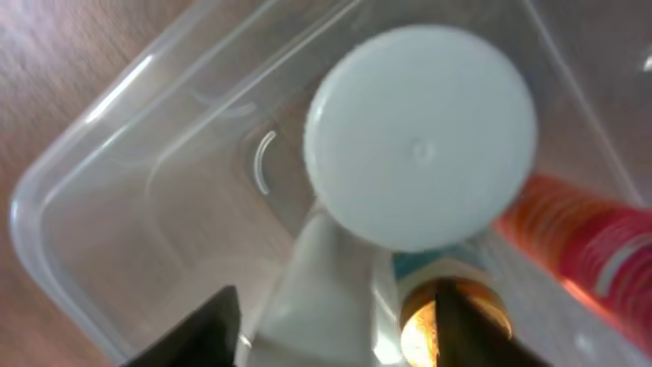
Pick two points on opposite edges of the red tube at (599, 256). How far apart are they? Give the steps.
True size ≈ 2.5 cm
Edge pixels: (570, 292), (638, 208)
Size in pixels = √((638 - 570)² + (292 - 208)²) = 108 px
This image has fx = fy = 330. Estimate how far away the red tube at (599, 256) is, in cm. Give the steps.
Depth = focal length × true size / size in pixels = 330 × 2.5 / 108 = 7.6 cm
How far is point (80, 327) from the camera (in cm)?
20.7
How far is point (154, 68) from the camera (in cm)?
15.9
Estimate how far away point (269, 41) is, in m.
0.15
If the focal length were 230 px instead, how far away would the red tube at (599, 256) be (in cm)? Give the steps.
Depth = focal length × true size / size in pixels = 230 × 2.5 / 108 = 5.3 cm
